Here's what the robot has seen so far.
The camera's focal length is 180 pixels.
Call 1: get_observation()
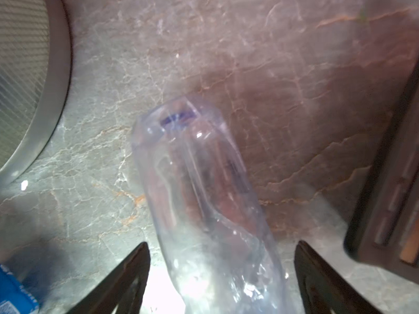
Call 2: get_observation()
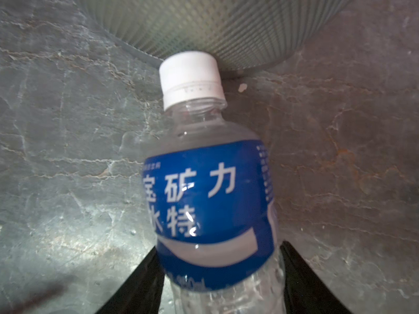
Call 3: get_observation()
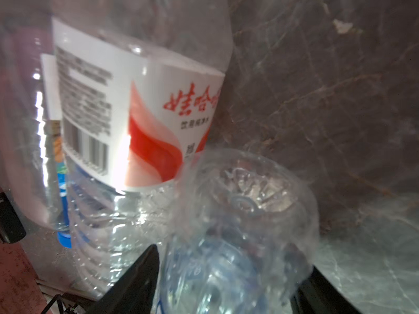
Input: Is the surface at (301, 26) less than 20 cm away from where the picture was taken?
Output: Yes
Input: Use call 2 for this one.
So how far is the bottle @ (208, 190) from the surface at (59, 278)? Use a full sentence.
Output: Measured point to point, the bottle @ (208, 190) and the surface at (59, 278) are 13.2 cm apart.
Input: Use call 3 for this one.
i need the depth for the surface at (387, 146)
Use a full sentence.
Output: The depth at the surface at (387, 146) is 7.3 cm.
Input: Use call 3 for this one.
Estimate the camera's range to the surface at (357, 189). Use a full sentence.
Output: The camera sees the surface at (357, 189) at a depth of 8.3 cm.
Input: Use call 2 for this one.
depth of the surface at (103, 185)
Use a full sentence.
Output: The estimated depth of the surface at (103, 185) from the camera is 12.4 cm.
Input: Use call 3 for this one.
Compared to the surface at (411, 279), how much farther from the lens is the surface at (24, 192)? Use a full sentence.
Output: How much farther the surface at (24, 192) is than the surface at (411, 279) from the camera: 3.4 cm.
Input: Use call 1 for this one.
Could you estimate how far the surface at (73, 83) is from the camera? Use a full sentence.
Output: The camera's distance to the surface at (73, 83) comes out to 13.9 cm.
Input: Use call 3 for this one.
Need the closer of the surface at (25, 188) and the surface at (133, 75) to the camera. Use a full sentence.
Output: Of the surface at (25, 188) and the surface at (133, 75), the lower depth value goes to the surface at (133, 75).
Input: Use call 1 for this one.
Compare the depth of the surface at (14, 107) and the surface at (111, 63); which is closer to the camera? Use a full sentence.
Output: Between the surface at (14, 107) and the surface at (111, 63), the one closer to the camera is the surface at (14, 107).
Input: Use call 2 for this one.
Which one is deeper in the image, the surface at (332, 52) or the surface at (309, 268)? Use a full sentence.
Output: Seen from the camera, of the surface at (309, 268) and the surface at (332, 52) the further one is the surface at (332, 52).
